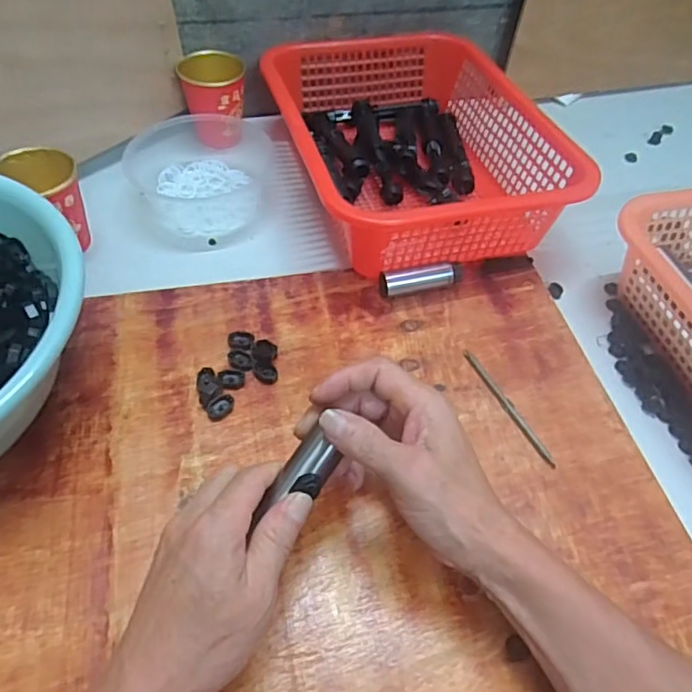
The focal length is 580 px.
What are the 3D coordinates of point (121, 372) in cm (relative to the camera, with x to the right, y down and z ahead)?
(-17.8, 2.1, 46.1)

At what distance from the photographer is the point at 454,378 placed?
0.478 metres

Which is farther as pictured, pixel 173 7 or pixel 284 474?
pixel 173 7

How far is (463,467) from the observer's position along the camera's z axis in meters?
0.327

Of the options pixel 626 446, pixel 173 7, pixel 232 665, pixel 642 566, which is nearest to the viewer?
pixel 232 665

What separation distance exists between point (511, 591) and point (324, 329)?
0.259m

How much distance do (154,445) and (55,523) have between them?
80 millimetres

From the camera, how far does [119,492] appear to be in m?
0.401

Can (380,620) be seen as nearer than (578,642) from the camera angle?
No

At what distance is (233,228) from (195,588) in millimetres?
387

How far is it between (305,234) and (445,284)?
0.516 feet

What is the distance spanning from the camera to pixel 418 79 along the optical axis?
0.712 meters

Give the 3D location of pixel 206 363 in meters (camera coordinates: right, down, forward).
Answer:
(-0.113, 0.014, 0.472)

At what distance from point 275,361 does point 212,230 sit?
186 mm

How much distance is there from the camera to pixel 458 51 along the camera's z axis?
67.6 centimetres

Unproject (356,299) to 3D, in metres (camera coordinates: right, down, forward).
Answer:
(0.010, -0.042, 0.526)

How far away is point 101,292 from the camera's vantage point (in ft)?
1.730

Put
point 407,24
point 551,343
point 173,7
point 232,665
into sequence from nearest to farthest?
1. point 232,665
2. point 551,343
3. point 173,7
4. point 407,24

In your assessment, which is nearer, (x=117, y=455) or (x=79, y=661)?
(x=79, y=661)

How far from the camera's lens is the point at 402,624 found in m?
0.361

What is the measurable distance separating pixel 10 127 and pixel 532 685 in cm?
61.4

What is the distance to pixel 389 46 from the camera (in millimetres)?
684

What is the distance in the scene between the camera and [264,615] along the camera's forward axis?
11.77 inches
